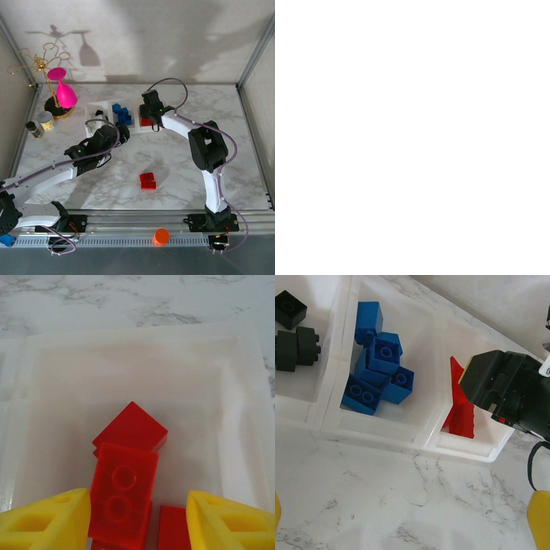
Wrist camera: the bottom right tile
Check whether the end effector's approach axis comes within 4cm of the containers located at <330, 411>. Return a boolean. False
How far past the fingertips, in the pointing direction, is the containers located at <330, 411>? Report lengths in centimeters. Approximately 15.0cm.
